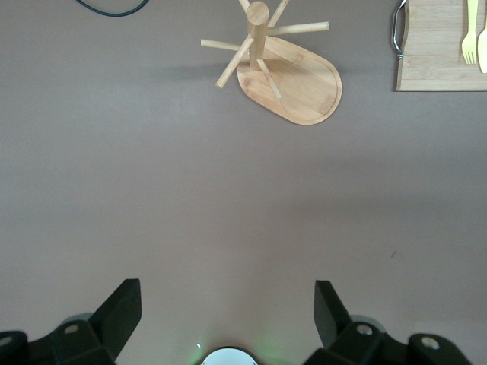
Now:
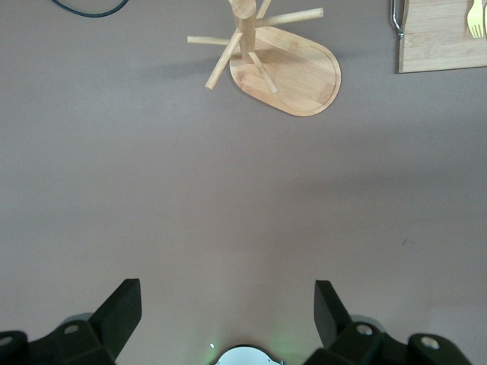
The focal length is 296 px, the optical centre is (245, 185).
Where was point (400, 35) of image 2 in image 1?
[399, 56]
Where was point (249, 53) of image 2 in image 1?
[258, 60]
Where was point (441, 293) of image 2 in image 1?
[427, 307]
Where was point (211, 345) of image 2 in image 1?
[198, 345]
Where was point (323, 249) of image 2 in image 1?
[315, 256]
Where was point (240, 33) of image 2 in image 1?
[251, 39]
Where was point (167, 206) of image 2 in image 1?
[166, 202]
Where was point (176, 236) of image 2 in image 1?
[172, 232]
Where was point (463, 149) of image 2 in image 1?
[454, 167]
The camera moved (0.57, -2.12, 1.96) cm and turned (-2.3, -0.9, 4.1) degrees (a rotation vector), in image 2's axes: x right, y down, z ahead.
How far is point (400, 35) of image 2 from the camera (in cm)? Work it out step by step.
Match in image 1: (399, 56)
Lens distortion: small
Corrected for the turn = (399, 56) rotated by (2.3, 0.9, -4.1) degrees = (398, 29)
Shift in y = 29 - 35 = -6 px, too small to triangulate
Depth: about 54.4 cm
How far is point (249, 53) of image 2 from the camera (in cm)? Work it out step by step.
Match in image 1: (258, 60)
Lens distortion: small
Corrected for the turn = (258, 60) rotated by (2.3, 0.9, -4.1) degrees = (253, 45)
Shift in y = 45 - 53 = -8 px, too small to triangulate
Depth: about 45.6 cm
